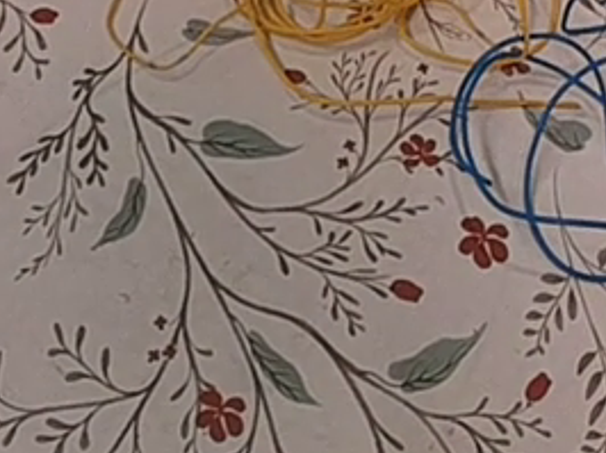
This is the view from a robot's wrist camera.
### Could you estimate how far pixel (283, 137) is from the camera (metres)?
0.253

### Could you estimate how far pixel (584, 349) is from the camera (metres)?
0.224

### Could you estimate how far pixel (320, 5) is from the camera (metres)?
0.254

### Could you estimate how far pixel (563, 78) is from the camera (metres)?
0.258

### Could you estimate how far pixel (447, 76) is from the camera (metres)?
0.259

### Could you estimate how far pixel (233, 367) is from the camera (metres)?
0.227

